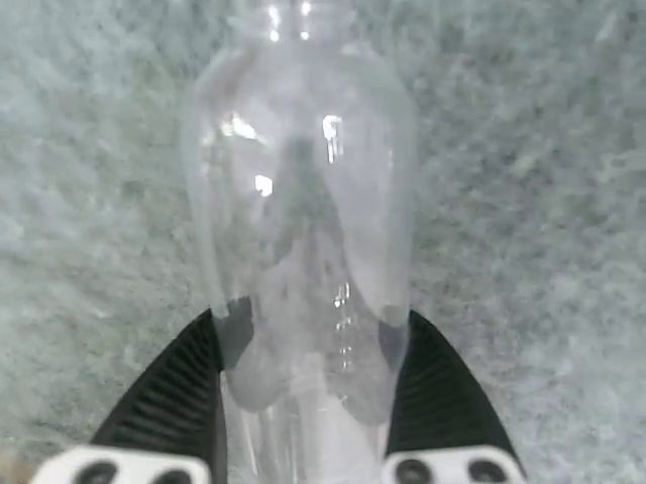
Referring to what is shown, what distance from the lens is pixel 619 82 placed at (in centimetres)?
10.7

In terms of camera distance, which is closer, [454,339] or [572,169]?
[572,169]

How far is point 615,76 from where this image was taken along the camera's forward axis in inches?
4.20

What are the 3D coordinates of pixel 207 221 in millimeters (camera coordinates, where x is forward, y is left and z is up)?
(120, 33, 6)

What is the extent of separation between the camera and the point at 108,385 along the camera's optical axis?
0.497 ft

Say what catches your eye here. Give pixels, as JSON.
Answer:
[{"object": "empty clear plastic bottle", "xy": [304, 171]}]

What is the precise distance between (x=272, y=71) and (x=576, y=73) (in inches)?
2.78

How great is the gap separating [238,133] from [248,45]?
19 millimetres

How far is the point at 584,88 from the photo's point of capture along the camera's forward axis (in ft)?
0.354

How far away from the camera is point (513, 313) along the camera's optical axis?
0.441ft

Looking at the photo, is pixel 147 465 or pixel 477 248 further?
pixel 477 248

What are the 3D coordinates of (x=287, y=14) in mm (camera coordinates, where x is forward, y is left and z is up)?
(99, 10, 50)

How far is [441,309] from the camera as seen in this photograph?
13.4cm

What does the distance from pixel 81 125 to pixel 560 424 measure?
169mm

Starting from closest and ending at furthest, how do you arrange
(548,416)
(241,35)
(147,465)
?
(147,465)
(241,35)
(548,416)

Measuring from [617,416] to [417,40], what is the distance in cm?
13.5

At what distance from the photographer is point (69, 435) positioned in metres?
0.161

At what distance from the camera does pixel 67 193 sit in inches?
4.88
